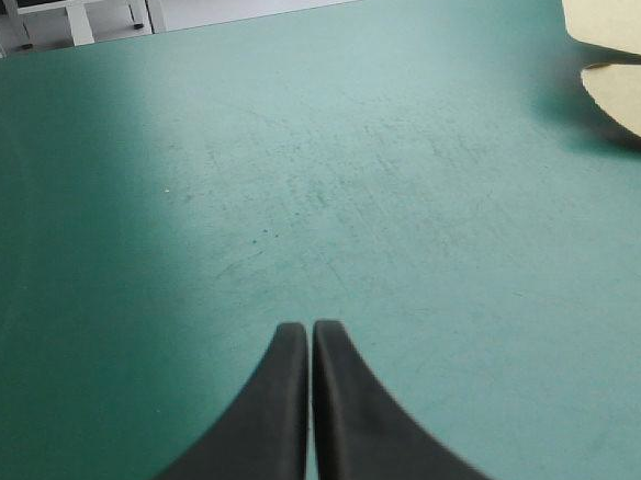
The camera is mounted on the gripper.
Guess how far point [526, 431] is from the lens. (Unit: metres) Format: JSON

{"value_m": 0.288}

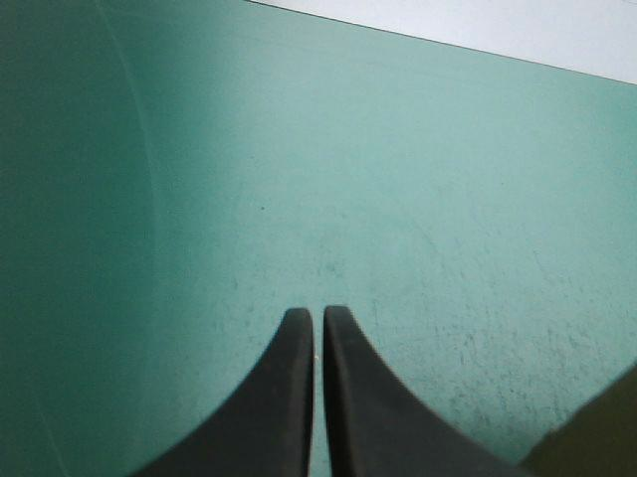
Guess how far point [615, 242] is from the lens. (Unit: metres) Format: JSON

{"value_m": 0.468}

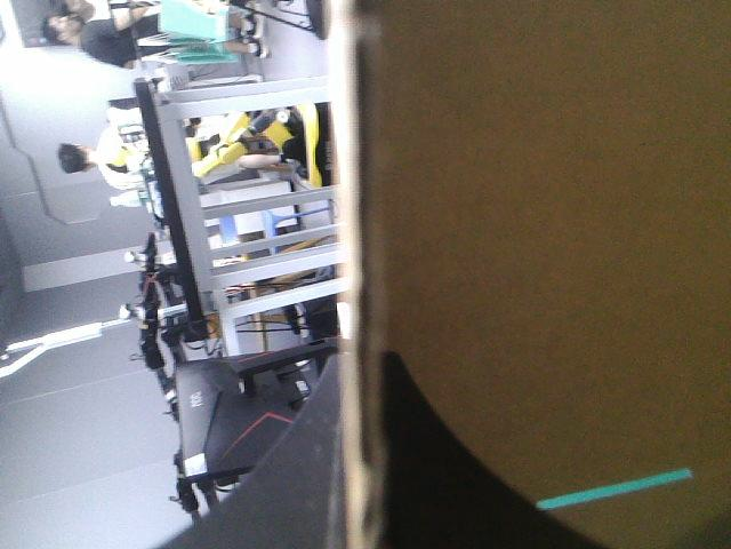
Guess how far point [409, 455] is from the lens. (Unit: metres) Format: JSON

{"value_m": 0.078}

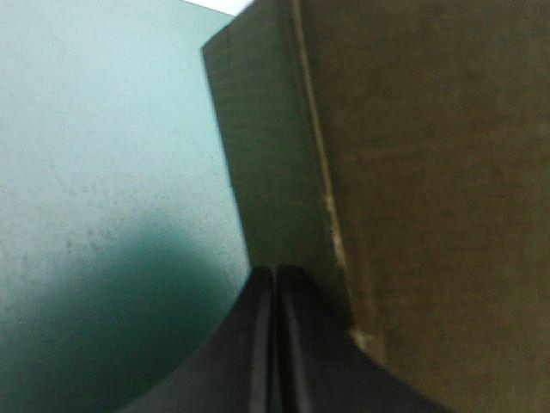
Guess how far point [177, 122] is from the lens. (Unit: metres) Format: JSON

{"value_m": 0.499}

